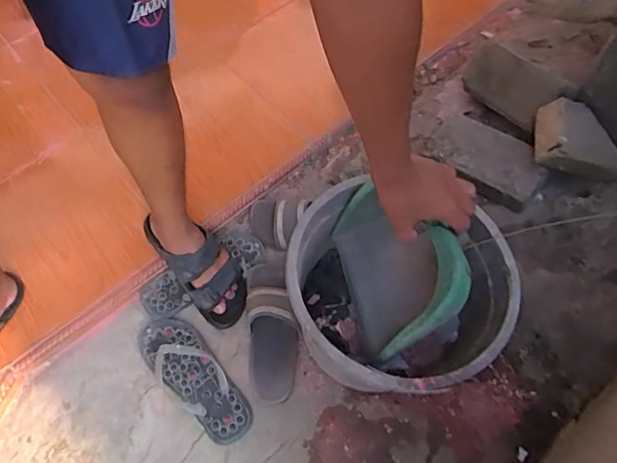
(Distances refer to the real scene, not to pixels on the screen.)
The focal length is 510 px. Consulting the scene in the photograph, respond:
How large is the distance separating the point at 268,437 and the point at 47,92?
0.989m

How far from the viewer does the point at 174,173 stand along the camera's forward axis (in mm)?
825

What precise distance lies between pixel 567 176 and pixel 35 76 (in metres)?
1.251

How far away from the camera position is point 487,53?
1101mm

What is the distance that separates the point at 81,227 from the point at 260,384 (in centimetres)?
51.4

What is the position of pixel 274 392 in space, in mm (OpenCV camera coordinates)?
(-64, 288, 927)

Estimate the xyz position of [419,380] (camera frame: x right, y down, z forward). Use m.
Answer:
(0.147, 0.202, 0.727)

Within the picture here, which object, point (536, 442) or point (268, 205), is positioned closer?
point (536, 442)

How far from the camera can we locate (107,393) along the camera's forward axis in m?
0.967

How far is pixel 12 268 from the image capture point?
100.0cm

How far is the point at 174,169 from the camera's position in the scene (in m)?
0.819

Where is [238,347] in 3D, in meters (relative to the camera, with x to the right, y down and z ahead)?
(-0.143, 0.230, 1.015)

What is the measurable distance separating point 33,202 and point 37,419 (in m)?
0.464

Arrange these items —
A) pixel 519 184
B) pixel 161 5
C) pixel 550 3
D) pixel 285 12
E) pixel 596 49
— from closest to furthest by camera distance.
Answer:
pixel 161 5, pixel 519 184, pixel 596 49, pixel 550 3, pixel 285 12

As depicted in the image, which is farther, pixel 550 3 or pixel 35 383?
pixel 550 3

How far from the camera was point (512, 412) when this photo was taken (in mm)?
1001

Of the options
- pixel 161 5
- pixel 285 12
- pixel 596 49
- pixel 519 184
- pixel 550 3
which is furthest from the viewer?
pixel 285 12

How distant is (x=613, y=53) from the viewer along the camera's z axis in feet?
3.097

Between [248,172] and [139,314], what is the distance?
1.307 ft

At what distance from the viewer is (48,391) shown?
0.957 metres

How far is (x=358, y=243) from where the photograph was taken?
840mm

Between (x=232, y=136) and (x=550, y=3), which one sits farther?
(x=550, y=3)

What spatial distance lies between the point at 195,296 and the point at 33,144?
1.885 feet
